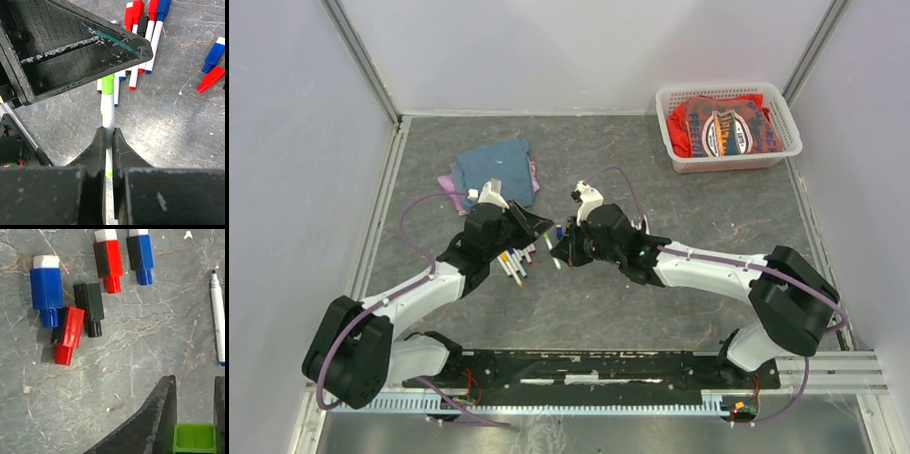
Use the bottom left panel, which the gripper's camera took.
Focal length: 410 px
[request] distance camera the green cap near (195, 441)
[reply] roughly 118 millimeters
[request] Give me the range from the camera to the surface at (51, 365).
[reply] roughly 251 millimeters
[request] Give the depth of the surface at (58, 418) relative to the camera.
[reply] roughly 255 millimeters
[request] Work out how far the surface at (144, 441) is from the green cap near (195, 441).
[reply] roughly 36 millimeters
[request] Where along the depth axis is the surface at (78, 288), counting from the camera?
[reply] roughly 255 millimeters
